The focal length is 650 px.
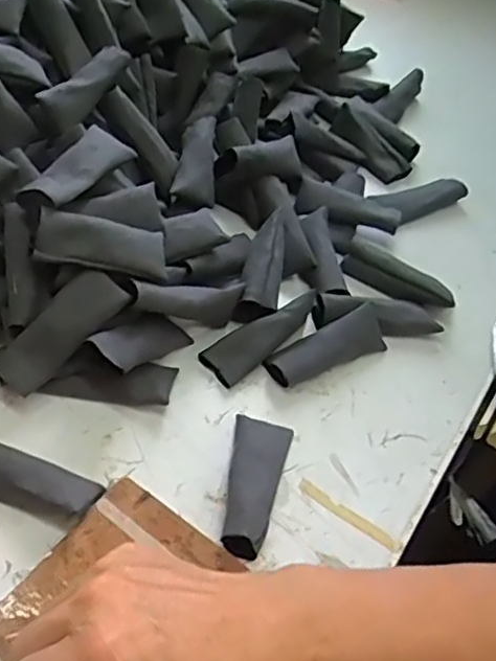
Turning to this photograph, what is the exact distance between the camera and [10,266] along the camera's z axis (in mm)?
475

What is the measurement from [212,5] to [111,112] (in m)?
0.217

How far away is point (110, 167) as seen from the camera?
50.3cm

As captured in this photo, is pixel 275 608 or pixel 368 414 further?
pixel 368 414

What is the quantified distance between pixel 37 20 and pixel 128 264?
28.5 centimetres

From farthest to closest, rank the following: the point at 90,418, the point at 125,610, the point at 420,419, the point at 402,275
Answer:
the point at 402,275
the point at 420,419
the point at 90,418
the point at 125,610

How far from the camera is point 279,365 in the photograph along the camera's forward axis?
0.529 meters

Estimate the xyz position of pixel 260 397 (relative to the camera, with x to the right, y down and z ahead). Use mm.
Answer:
(9, 54, 519)

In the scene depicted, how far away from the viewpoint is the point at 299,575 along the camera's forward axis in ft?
0.895

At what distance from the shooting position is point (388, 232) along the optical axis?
0.649 meters

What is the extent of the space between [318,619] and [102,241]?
1.019 ft

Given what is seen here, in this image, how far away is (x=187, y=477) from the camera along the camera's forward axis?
464mm

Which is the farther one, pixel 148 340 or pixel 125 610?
pixel 148 340

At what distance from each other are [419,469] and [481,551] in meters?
0.154

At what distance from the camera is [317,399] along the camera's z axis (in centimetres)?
53.1

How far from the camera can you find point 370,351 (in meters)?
0.565

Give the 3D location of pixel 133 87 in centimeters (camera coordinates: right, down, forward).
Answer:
(-11.4, -24.1, 63.8)

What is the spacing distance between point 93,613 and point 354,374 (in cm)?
35.8

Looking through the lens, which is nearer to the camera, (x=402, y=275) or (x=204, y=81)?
(x=402, y=275)

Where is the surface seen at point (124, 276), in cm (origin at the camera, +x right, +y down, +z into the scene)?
(-9.2, -4.0, 47.8)

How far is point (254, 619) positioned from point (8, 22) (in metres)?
0.553

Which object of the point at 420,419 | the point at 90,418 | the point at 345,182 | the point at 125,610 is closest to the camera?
the point at 125,610

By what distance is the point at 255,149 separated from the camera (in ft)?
1.982
